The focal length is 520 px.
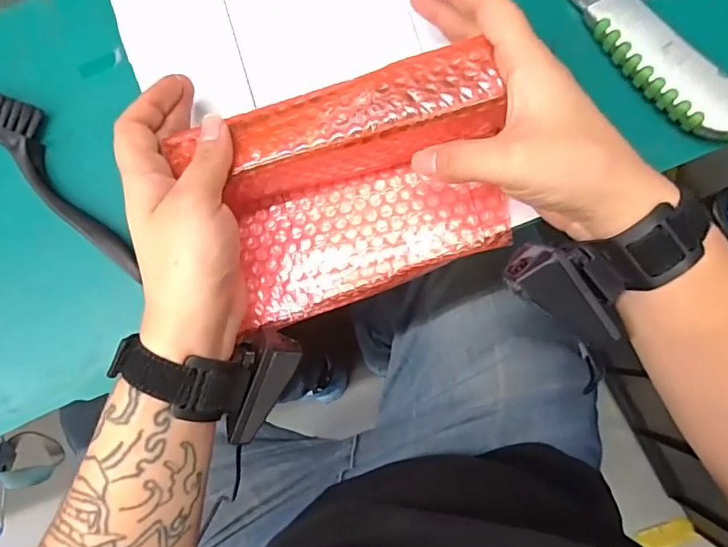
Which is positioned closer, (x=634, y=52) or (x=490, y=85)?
(x=490, y=85)

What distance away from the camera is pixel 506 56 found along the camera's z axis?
273 mm

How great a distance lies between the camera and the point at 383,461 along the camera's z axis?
464mm

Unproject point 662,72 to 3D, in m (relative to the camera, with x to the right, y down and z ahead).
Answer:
(0.176, -0.118, 0.323)

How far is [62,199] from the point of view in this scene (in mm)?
355

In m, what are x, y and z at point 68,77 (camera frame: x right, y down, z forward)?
(-0.219, -0.144, 0.375)

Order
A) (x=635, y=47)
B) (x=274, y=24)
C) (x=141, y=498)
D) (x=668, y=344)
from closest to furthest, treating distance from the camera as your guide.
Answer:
(x=141, y=498) < (x=668, y=344) < (x=635, y=47) < (x=274, y=24)

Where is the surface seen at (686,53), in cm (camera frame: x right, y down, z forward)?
(18.8, -12.8, 32.1)

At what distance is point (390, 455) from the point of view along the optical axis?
0.474m

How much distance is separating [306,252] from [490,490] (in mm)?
199

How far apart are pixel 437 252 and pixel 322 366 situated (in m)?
0.640

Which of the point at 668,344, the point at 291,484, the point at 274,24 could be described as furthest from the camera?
the point at 291,484

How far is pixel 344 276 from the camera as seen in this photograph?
33.5cm

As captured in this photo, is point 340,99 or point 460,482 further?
point 460,482

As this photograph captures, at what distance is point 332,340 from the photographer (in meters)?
0.954

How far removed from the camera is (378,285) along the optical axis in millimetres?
339

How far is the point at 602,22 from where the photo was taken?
1.099 feet

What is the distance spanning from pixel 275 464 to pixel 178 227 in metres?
0.346

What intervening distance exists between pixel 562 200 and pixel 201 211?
0.178 meters

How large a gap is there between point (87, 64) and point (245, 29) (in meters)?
0.122

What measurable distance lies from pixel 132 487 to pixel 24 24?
0.353 metres

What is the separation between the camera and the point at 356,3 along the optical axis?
36.4cm
